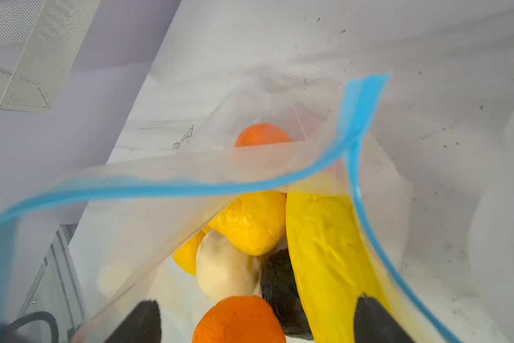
How should the gripper move sideways to get away from the cream ball located at (226, 268): to the left or to the right?
right
Express, in the camera's frame, the shift needed to bring the yellow round located at (252, 219) to the location of the cream ball located at (226, 268): left/right, up/down, forward/back. Use centimetres.
2.0 cm left / 4.0 cm down / 2.2 cm forward
